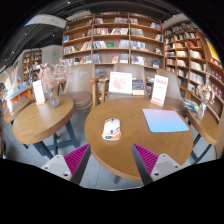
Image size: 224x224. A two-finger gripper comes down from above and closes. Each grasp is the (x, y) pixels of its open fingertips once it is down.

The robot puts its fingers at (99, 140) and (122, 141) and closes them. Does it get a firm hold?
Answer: No

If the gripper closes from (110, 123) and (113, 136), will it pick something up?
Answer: No

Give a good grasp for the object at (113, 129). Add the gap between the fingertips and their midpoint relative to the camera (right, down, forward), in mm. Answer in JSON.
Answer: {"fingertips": [[101, 129], [122, 129]], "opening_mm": 82, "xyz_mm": [-1, 72, 348]}

